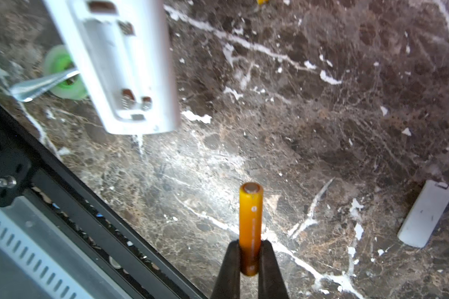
Tell me the distance from the camera to the small white cover strip. Round it.
Around 17 cm
How much lateral travel brings the tool tip in line with the small white cover strip? Round it.
Right by 17 cm
